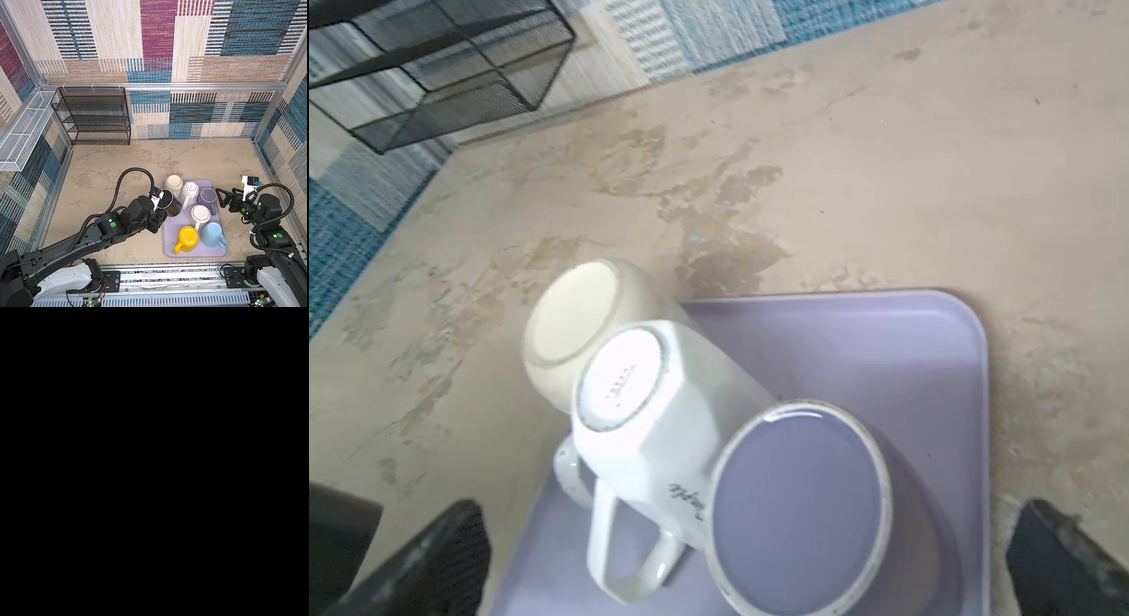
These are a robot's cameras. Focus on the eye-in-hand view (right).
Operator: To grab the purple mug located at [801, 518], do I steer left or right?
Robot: Right.
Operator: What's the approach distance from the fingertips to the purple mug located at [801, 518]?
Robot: 0.066 m.
